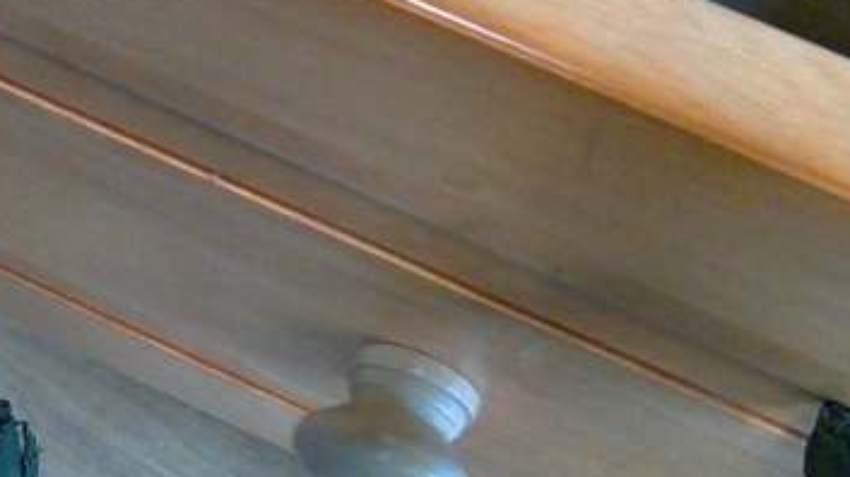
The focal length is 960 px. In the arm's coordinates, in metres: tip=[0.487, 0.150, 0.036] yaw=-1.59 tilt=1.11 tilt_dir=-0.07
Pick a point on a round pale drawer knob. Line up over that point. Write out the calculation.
Round pale drawer knob: at (379, 454)
Spot straight below the gripper: (374, 460)
Gap right in the picture ~ 0.001 m
Gap up in the picture ~ 0.000 m
Picture right, in the arm's axes = (cos(yaw), sin(yaw)) = (cos(-1.59), sin(-1.59)) = (-0.019, -1.000)
Picture up, in the arm's axes = (-sin(yaw), cos(yaw)) = (1.000, -0.019)
Move = gap right * picture right + gap up * picture up = 0.001 * (-0.019, -1.000) + 0.000 * (1.000, -0.019) = (0.000, -0.001) m
Target = tip + move = (0.487, 0.150) + (0.000, -0.001) = (0.487, 0.149) m
Distance to move = sqrt(0.000**2 + (-0.001)**2) = 0.001 m
Lined up before the move (within 0.02 m)? 0.001 < 0.02, so yes
